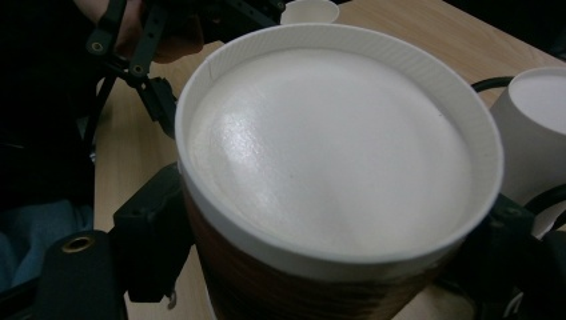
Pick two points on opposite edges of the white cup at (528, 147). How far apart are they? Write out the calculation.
True size ≈ 7.0 cm
Edge pixels: (528, 71), (528, 200)
Size in the image = 200 − 71 = 129 px
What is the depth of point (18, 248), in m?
0.266
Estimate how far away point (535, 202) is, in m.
0.148
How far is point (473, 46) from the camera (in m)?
0.420
